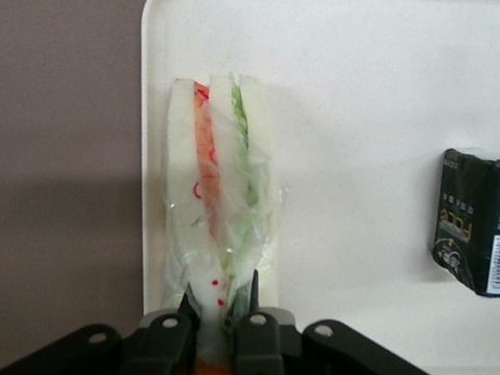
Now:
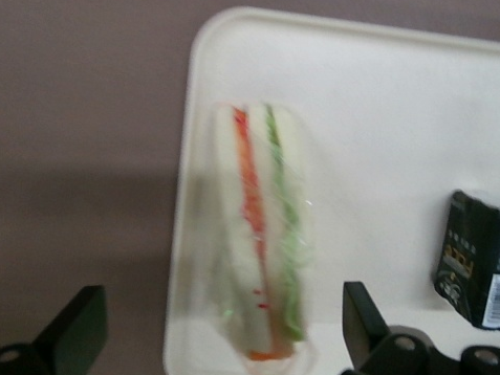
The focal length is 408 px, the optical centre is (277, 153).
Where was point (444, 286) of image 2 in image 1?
[443, 254]
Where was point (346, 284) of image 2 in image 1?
on the gripper
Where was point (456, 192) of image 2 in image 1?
[448, 151]
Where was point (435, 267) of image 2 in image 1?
[432, 235]
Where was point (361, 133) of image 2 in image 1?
[337, 95]
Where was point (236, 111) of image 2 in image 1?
[196, 83]
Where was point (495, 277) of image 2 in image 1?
[496, 238]
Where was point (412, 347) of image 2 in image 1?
on the gripper
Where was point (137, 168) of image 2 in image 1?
[96, 154]
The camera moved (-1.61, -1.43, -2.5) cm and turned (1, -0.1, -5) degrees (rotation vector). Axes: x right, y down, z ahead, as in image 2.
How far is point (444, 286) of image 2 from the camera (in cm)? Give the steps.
Match in image 1: (443, 254)
Lens distortion: small
Without the rotation = (443, 254) rotated by (-1, 0.1, 5) degrees = (435, 276)
Disparity in y = 276 - 286 = -10 px
Pixels from centre = 276 - 153 = 123 px
Depth = (focal length * move down - pixels from centre * move ahead) / disparity = (408 * (-1.43) - 123 * (-2.5)) / (-10) = (-583.44 - (-307.5)) / (-10) = -275.94 / (-10) = 27.6 cm
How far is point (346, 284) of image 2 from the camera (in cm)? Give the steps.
Match in image 1: it moves with the camera, so can't triangulate
Estimated depth ~ 14.5 cm
